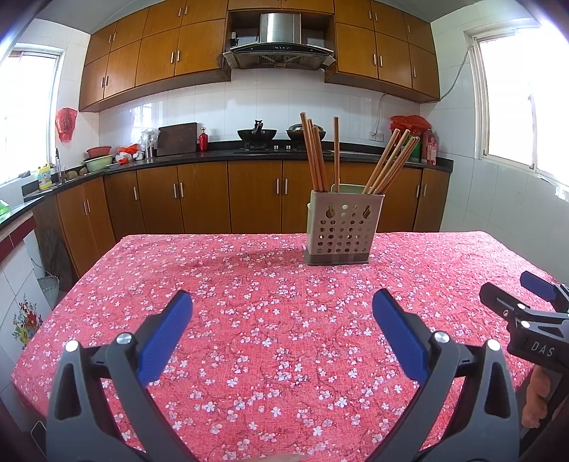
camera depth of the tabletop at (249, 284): 13.6 inches
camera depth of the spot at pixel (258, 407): 6.2 inches
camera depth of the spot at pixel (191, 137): 69.5 inches
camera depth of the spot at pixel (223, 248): 18.0 inches
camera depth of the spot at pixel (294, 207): 62.3 inches
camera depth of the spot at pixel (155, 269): 14.2 inches
